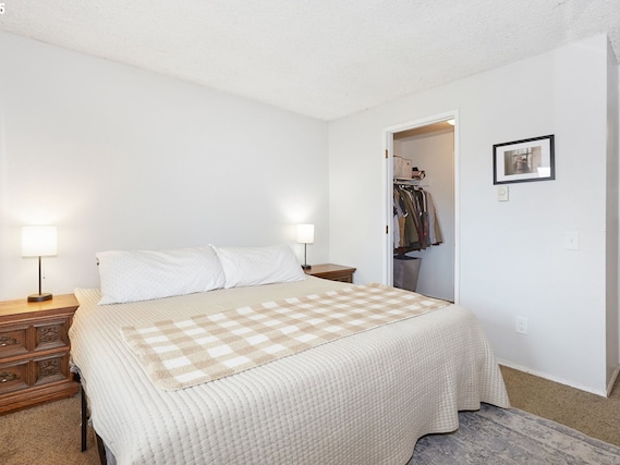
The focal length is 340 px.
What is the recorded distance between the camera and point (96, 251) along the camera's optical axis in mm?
2517

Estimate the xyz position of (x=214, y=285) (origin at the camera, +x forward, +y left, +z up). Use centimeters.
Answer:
(244, 70, -39)

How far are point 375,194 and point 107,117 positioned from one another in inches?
97.9

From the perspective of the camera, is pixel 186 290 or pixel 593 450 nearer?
pixel 593 450

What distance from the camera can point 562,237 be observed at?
2.35 metres

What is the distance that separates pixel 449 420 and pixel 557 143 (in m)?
1.98

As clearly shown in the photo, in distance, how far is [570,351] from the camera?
92.1 inches

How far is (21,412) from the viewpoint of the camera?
196 cm

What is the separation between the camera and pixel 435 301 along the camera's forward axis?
206cm

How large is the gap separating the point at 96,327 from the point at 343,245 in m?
2.70

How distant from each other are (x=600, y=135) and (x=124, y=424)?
293cm

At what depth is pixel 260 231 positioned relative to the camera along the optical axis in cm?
343

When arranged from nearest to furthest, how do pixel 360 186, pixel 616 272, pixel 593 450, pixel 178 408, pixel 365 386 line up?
1. pixel 178 408
2. pixel 365 386
3. pixel 593 450
4. pixel 616 272
5. pixel 360 186

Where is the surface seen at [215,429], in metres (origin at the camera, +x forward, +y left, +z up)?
(0.92, 0.26, -0.54)

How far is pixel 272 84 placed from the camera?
9.64 ft

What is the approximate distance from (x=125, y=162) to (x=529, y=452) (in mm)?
3143

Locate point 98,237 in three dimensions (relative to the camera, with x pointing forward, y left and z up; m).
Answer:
(2.52, 1.61, -0.04)

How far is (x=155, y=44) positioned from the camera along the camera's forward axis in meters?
2.27

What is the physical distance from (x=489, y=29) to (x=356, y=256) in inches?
91.0

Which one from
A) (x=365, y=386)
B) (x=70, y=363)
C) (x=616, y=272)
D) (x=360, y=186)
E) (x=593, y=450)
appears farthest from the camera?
(x=360, y=186)

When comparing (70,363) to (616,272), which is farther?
(616,272)

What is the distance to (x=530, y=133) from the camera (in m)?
2.48

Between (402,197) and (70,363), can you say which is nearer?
(70,363)
